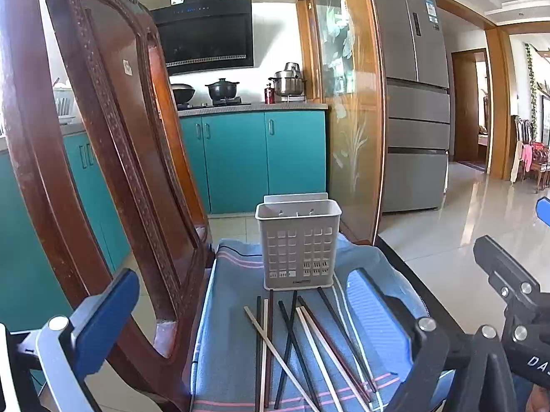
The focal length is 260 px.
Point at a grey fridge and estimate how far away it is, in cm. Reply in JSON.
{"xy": [415, 97], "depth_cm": 138.1}
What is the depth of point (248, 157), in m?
1.695
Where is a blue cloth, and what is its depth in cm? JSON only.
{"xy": [228, 347], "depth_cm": 32.7}
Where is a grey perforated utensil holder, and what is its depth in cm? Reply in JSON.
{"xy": [297, 245], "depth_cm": 41.8}
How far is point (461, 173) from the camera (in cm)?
264.8
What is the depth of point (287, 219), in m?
0.401
